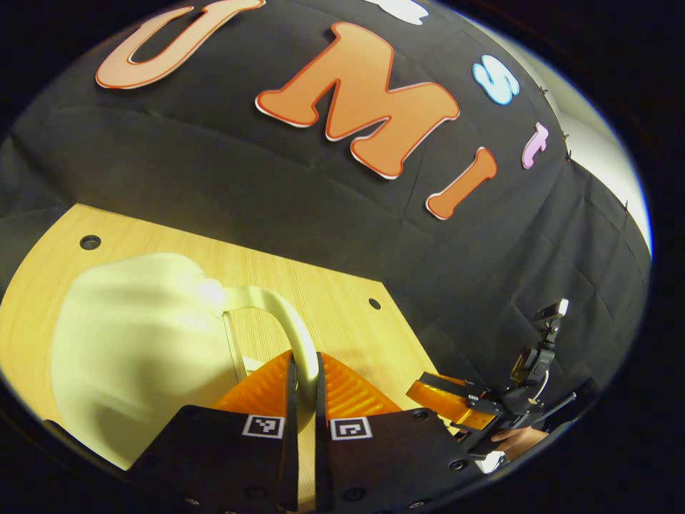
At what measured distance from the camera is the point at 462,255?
0.578 m

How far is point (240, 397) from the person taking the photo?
0.260ft

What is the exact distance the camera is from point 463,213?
50.3cm

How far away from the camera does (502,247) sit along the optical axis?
0.508 metres

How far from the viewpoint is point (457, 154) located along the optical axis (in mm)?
406

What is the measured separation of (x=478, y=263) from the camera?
572 millimetres
